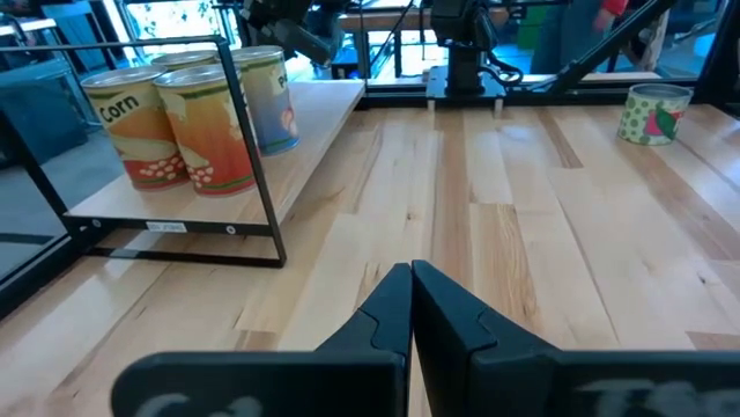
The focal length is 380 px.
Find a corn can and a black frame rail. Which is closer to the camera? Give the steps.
Corn can: at (193, 87), depth ~ 28.4 cm
Black frame rail: at (78, 224), depth ~ 32.8 cm
Comparison: 28.4 < 32.8
Closer: corn can
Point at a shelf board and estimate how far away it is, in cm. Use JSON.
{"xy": [325, 99], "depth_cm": 55.9}
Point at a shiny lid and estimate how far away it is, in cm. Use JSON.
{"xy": [119, 77], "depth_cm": 32.1}
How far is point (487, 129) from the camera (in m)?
0.534
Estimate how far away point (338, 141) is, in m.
0.533
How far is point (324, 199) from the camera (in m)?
0.406
